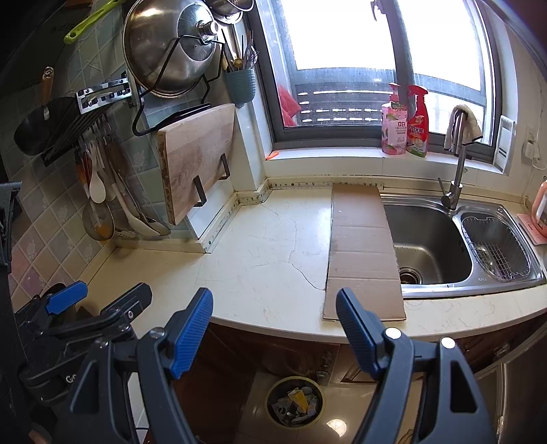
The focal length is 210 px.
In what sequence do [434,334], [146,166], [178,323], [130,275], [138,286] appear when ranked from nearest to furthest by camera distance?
[178,323] → [138,286] → [434,334] → [146,166] → [130,275]

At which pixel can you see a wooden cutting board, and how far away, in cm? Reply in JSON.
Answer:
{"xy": [198, 161], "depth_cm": 45.0}

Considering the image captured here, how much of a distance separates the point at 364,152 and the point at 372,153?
3.2 cm

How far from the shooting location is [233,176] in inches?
28.37

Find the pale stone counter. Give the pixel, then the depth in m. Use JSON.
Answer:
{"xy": [260, 260], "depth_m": 0.529}

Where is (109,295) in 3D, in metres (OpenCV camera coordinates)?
(-0.544, 0.202, 0.512)

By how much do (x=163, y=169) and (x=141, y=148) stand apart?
0.487 ft

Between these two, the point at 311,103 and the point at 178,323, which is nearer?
the point at 178,323

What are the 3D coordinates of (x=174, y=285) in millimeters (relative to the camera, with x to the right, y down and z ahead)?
(-270, 137, 509)

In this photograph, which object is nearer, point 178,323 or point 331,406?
point 178,323

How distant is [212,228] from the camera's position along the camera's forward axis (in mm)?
618

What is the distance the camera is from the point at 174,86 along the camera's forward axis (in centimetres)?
35.7

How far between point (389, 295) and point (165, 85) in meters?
0.660

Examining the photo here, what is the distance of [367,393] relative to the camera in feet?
2.387

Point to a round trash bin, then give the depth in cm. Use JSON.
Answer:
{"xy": [295, 401], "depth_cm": 70.2}

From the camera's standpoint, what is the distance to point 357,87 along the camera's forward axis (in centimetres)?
62.5

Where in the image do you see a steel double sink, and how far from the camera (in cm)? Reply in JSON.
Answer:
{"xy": [431, 253], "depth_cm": 63.0}

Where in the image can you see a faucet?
(456, 183)

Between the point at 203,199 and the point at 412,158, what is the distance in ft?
2.343

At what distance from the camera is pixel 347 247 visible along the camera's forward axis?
49.4 centimetres

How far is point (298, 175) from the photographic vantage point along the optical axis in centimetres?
77.0

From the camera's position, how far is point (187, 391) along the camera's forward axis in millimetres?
423
